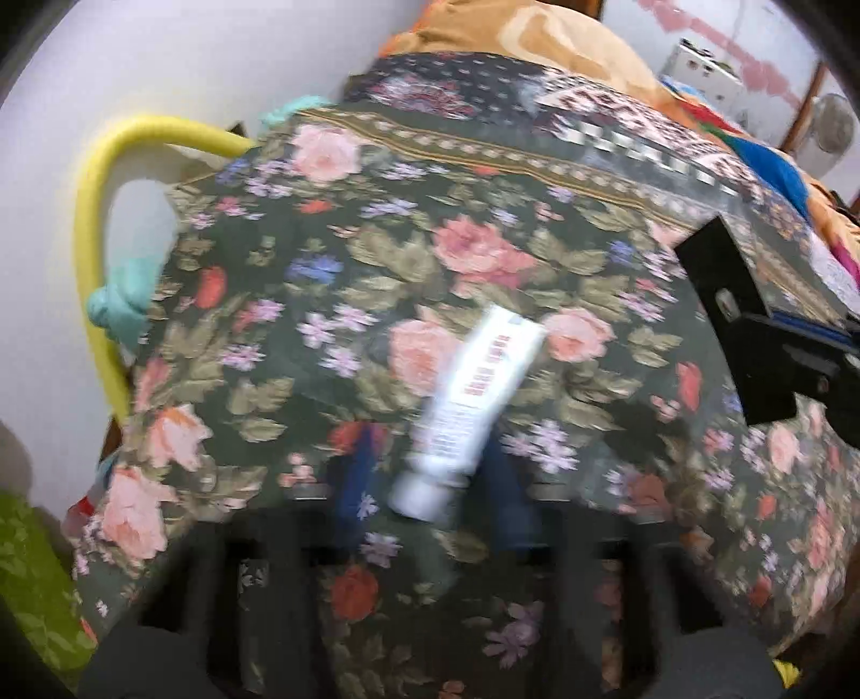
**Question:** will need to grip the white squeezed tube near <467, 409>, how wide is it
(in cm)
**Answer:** 2.6 centimeters

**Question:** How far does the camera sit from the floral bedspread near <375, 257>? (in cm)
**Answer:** 14.9 centimeters

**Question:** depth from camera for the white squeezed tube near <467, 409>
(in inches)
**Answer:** 4.8 inches

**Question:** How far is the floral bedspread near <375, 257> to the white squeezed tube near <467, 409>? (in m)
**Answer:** 0.081 meters

